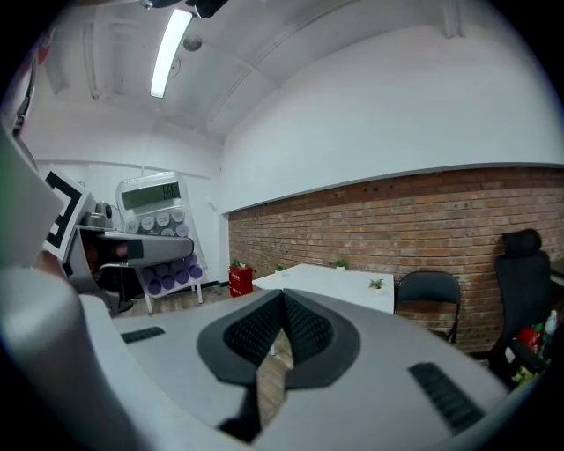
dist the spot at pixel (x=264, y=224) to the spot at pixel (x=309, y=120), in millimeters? ~1266 millimeters
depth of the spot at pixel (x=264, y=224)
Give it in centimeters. Approximately 168.5 centimeters.
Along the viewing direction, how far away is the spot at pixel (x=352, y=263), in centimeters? Somewhere near 95.0 centimeters.
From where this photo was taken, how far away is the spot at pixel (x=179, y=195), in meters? Depth: 0.141 meters.
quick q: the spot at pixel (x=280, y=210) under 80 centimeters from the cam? no
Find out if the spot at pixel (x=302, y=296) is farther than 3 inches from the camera yes
